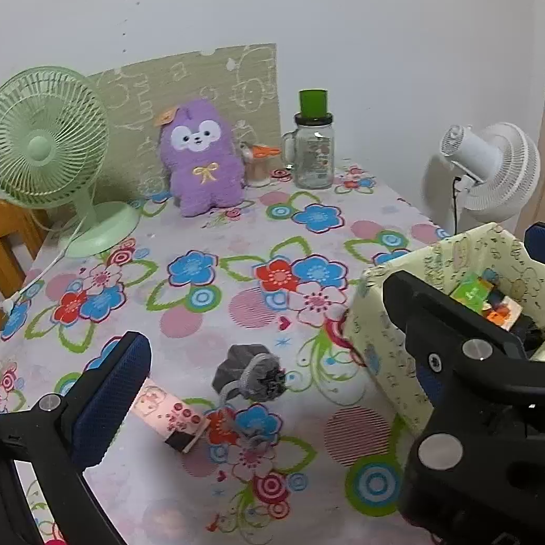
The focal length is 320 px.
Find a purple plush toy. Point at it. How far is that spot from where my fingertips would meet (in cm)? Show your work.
Where the fingertips would meet: at (280, 327), depth: about 13.1 cm
Purple plush toy: at (201, 162), depth: about 53.1 cm
Forward = object depth - fingertip depth = 53.1 - 13.1 = 40.0 cm
Right of the fingertips: about -13.8 cm
Down from the fingertips: about -17.3 cm
Total distance = sqrt(forward^2 + right^2 + down^2) = sqrt(40.0^2 + (-13.8)^2 + (-17.3)^2) = 45.7 cm
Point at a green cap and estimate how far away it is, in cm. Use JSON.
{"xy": [313, 103], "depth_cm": 52.8}
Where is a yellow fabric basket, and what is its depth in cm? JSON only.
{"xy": [388, 348], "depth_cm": 23.2}
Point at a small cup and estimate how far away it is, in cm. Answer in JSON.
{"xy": [259, 162], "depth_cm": 60.6}
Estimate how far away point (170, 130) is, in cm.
53.8
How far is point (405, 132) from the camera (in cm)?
77.3
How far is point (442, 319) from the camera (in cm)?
7.5
